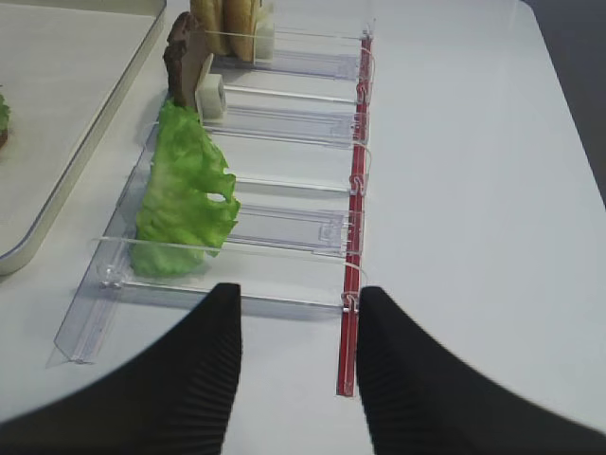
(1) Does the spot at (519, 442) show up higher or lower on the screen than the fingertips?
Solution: The spot at (519, 442) is lower in the image.
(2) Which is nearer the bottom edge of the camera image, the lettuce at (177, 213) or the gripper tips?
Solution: The gripper tips are nearer the bottom of the camera image than the lettuce at (177, 213).
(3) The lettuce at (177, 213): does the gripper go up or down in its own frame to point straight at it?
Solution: Shift down.
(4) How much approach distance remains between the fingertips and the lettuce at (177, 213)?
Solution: About 17.8 cm.
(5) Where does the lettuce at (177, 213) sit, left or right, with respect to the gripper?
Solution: My answer: left.
